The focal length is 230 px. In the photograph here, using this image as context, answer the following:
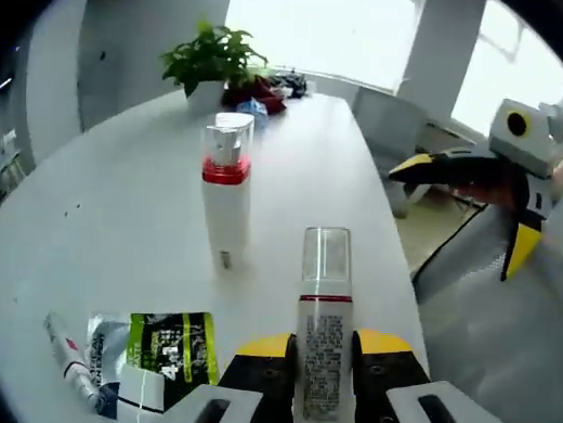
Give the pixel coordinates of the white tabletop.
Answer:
[110,206]

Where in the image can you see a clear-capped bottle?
(324,337)

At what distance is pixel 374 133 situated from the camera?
1.29m

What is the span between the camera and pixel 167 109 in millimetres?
866

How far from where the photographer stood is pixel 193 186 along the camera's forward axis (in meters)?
0.39

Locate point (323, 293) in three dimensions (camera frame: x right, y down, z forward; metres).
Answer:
(0.020, 0.041, 0.108)

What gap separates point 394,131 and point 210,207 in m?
1.40

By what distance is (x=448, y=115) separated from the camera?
5.496ft

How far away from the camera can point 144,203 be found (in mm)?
339

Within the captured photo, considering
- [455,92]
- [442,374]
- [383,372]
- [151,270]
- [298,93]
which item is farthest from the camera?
[455,92]

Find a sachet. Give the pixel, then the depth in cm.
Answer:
(168, 348), 17.0 cm

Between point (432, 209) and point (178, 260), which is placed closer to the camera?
point (178, 260)

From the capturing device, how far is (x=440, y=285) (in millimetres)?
229

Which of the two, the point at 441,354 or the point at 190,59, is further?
the point at 190,59

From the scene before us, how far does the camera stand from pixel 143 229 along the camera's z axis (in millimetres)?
293

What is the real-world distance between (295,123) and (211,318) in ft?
2.31

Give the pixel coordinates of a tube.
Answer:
(68, 357)

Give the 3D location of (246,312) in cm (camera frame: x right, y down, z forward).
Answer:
(-3.9, 10.2, 21.7)

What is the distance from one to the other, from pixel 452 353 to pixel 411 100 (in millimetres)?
2203

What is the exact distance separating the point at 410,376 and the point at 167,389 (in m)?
0.20

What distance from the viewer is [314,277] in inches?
4.50
